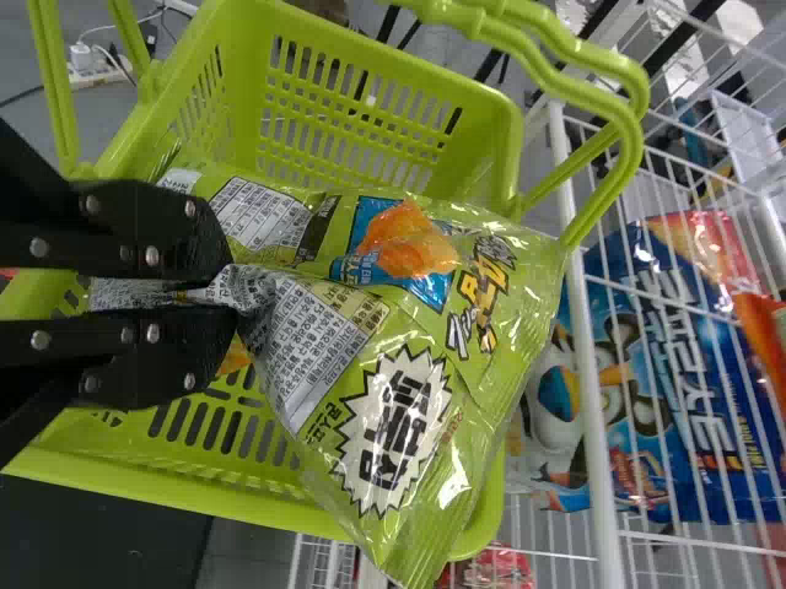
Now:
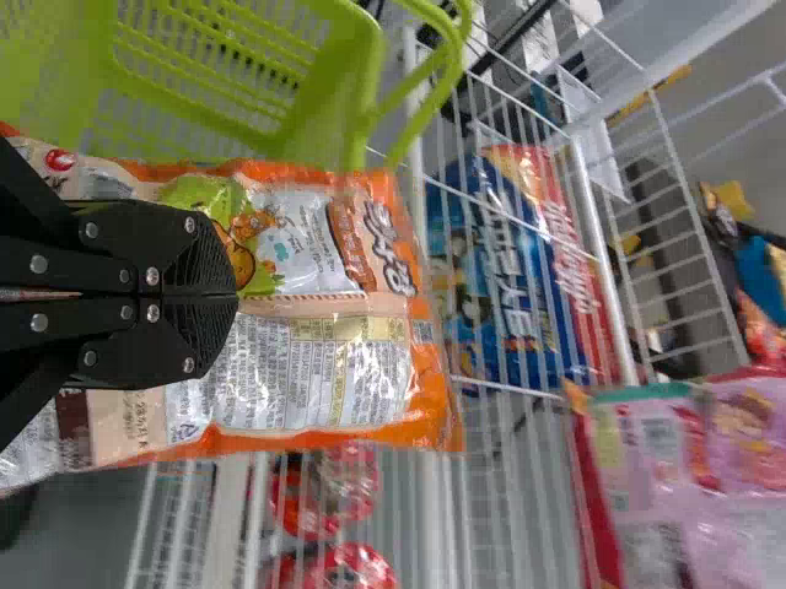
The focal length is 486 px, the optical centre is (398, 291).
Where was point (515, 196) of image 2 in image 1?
[694, 276]
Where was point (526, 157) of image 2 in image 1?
[702, 225]
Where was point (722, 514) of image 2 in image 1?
out of view
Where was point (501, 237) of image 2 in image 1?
[678, 324]
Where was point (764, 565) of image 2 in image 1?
out of view
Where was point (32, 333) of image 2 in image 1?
on the gripper
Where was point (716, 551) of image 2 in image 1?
out of view
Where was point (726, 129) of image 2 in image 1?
out of view
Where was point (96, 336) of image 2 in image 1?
on the gripper
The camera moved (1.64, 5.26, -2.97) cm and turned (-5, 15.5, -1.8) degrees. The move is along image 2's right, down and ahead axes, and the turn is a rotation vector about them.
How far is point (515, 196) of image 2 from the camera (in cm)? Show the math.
Same point in image 1: (694, 276)
Lens distortion: small
With the camera's turn undone = (694, 276) rotated by (5, -15.5, 1.8) degrees = (538, 244)
Disparity in y = 244 - 196 = 48 px
Pixels from centre = 244 - 291 = -47 px
Depth = (focal length * move down - pixels from centre * move ahead) / disparity = (486 * 5.26 - (-47) * (-2.97)) / 48 = (2556.36 - 139.59) / 48 = 2416.77 / 48 = 50.3 cm
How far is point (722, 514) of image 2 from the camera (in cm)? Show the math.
Same point in image 1: out of view, so can't triangulate
Estimated depth: about 29.4 cm
